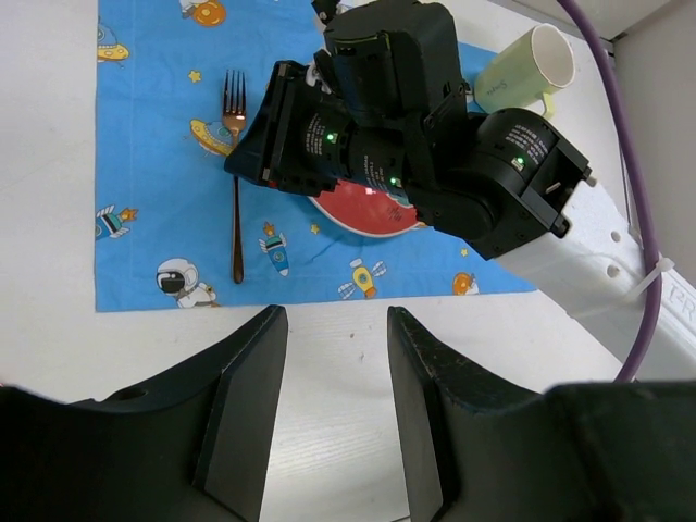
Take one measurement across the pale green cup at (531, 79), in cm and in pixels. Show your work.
Actual size ≈ 9.3 cm
Opposite edges: (502, 51), (553, 101)
Size in the image = √((553 - 502)² + (101 - 51)²) = 71 px
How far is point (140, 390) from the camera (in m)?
0.076
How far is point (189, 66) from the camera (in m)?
0.417
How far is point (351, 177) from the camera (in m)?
0.314
